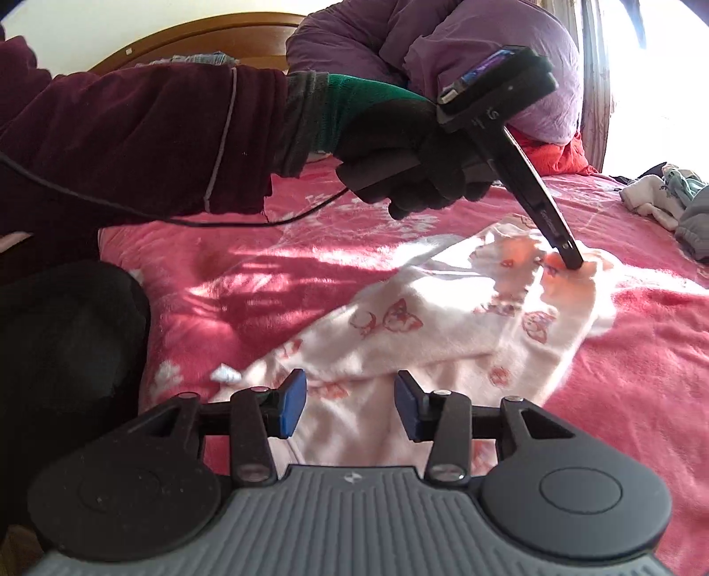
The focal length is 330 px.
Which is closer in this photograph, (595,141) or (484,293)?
(484,293)

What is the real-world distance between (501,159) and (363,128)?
10.0cm

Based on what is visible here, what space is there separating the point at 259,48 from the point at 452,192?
137.6 centimetres

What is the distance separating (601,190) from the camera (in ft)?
1.903

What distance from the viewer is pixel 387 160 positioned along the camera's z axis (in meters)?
0.231

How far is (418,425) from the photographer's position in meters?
0.091

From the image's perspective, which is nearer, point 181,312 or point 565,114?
point 181,312

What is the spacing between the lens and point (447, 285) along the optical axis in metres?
0.260

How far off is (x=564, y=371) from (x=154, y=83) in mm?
349

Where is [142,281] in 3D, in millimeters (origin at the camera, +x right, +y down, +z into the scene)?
(-224, -19, 309)

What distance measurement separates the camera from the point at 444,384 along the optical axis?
0.186 meters

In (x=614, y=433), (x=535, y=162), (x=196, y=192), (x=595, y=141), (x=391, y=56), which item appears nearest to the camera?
(x=614, y=433)

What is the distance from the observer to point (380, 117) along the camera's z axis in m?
0.207

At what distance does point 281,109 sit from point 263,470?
9.36 inches

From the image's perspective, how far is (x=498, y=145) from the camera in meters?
0.177

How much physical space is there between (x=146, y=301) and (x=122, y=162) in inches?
5.77

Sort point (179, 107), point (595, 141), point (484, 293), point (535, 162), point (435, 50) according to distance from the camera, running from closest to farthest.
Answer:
point (179, 107), point (484, 293), point (435, 50), point (535, 162), point (595, 141)

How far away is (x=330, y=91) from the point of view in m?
0.217

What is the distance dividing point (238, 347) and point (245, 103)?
180mm

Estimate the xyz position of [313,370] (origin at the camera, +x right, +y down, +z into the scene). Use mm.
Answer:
(-22, 44, 200)

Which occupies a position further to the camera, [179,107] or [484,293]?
[484,293]

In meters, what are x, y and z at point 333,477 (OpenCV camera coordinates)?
(-0.003, 0.033, 0.055)

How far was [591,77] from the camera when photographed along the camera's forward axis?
1.243 m
